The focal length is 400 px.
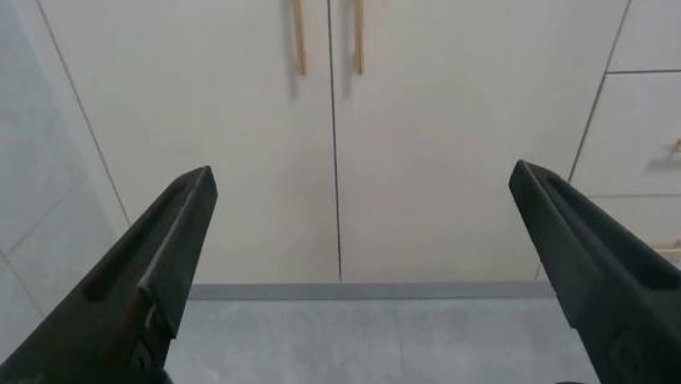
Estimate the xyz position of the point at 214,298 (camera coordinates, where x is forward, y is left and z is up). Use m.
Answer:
(0.906, 0.286, -0.243)

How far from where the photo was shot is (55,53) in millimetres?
567

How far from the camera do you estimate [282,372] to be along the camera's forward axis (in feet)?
2.554

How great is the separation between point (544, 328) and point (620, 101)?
0.486 meters

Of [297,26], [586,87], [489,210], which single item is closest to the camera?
[297,26]

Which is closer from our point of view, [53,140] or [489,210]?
[53,140]

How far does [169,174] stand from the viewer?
26.72 inches

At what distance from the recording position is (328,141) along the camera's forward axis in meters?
0.643

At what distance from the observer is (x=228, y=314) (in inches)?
34.62

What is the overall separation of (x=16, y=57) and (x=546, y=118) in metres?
0.773

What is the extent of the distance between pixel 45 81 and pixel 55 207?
190 millimetres

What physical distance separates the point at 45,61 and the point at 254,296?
58.2 cm

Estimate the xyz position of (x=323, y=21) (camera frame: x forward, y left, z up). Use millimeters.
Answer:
(541, 22, 230)

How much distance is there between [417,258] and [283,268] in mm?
265

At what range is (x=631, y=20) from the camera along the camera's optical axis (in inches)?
21.25

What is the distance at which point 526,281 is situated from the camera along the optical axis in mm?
840

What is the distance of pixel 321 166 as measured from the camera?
66.8 cm

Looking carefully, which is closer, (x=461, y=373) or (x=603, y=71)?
(x=603, y=71)

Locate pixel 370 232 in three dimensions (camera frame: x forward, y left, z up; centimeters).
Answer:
(74.8, -5.6, -7.5)

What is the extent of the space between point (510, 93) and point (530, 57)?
0.057 meters

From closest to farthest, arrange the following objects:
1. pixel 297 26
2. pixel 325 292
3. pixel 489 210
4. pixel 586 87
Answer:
pixel 297 26 < pixel 586 87 < pixel 489 210 < pixel 325 292

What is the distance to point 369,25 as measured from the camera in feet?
1.782
